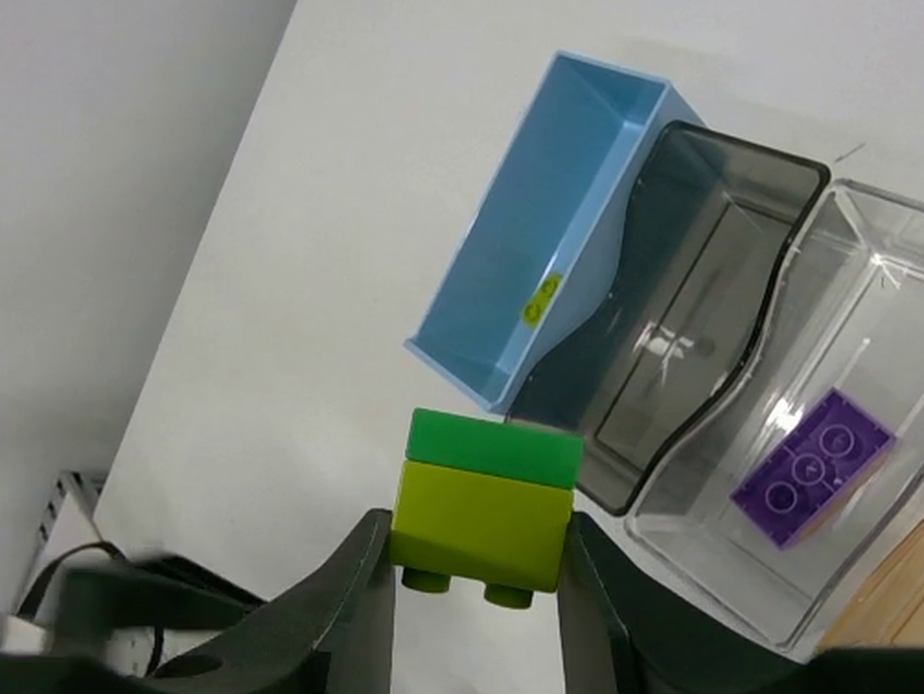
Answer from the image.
Q1. Suppose the yellow-green brick located at x=488, y=514 gets carried past the purple brick located at x=816, y=464 to its far side. Would it go left or right across the image?
A1. right

Q2. If the yellow-green brick located at x=488, y=514 got shoved away from the purple brick located at x=816, y=464, would it move to the right from the camera's view?
A2. no

